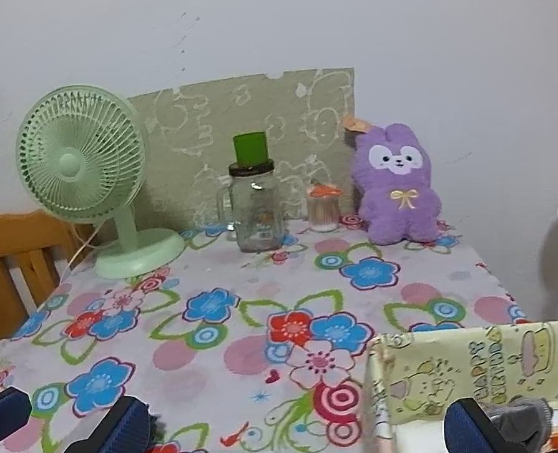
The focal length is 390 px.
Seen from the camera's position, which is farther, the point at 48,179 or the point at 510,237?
the point at 510,237

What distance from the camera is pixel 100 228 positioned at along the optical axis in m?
0.78

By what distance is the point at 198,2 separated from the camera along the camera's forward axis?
0.62m

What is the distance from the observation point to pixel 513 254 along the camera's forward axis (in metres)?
0.76

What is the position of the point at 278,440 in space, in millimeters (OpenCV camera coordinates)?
(-2, 174, 281)

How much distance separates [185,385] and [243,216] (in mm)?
309

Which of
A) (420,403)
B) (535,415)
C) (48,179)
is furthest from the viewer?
(48,179)

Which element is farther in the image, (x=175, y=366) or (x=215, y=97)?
(x=215, y=97)

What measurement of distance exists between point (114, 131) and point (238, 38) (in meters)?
0.30

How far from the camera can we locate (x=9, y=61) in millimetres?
640

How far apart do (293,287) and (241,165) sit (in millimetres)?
211

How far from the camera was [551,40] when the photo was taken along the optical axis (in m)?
0.58

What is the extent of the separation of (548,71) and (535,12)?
0.428 feet

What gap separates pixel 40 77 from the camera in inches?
26.02

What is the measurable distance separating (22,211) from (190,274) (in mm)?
516

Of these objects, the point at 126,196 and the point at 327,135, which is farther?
the point at 327,135

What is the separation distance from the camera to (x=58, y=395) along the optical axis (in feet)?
1.15

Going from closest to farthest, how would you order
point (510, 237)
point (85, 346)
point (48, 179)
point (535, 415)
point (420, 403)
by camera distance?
point (535, 415), point (420, 403), point (85, 346), point (48, 179), point (510, 237)

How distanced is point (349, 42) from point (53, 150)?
51.8cm

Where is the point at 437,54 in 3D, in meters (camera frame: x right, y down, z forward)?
(0.287, -0.334, 0.628)

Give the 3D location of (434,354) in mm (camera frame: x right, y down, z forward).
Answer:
(106, 84, 236)

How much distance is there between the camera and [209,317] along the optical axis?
46.7 centimetres

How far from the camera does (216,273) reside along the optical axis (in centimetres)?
57.6
